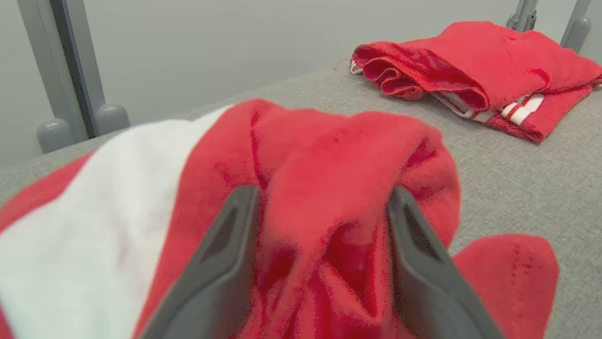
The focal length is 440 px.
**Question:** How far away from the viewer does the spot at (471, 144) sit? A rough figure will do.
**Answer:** 11 inches

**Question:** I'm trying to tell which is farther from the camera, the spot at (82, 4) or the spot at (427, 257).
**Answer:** the spot at (82, 4)

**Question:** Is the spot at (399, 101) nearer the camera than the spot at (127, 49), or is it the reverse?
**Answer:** the spot at (399, 101)

